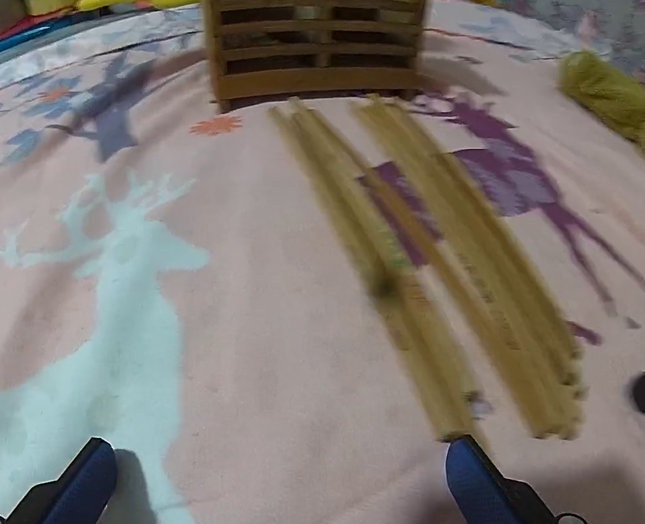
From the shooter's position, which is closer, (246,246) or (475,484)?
(475,484)

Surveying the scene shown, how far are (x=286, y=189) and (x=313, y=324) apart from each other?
2.91 inches

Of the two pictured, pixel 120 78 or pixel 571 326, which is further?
pixel 120 78

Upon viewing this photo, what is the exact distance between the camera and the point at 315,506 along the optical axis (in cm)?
9.6

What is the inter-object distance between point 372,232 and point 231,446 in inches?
4.04

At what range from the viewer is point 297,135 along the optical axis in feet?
0.718

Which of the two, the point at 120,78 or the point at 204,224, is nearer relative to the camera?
the point at 204,224

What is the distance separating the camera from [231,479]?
99 mm

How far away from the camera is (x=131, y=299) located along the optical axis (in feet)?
0.446

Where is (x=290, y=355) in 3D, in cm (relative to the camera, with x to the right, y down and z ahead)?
(-1.0, 3.0, 12.8)

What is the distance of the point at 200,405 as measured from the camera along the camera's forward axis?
11.3 cm

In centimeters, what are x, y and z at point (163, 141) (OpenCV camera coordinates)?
(-8.7, -7.1, 21.0)

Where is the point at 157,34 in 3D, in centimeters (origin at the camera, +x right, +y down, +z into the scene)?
(-16.2, -24.8, 35.6)

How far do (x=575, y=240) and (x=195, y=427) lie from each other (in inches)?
7.92

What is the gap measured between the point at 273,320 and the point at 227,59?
172 millimetres

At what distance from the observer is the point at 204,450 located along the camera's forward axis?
103 mm

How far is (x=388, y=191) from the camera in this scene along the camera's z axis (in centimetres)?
19.1

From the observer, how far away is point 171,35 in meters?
0.352

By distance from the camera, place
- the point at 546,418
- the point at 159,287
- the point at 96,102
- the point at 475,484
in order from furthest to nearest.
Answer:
the point at 96,102 > the point at 159,287 > the point at 546,418 > the point at 475,484

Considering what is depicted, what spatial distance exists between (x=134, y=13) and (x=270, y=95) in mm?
484

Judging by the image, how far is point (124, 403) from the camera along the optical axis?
10.9 centimetres

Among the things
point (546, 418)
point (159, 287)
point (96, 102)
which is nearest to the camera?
point (546, 418)

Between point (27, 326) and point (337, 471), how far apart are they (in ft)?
0.405
